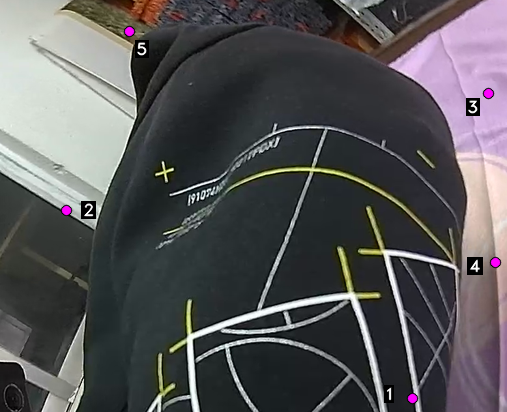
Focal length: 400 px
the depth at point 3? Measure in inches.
10.1 in
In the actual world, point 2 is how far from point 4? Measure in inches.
51.8 in
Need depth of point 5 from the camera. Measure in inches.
56.4 in
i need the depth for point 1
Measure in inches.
2.8 in
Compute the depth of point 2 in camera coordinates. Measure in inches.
49.7 in
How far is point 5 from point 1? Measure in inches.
64.4 in
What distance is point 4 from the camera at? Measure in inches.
7.9 in
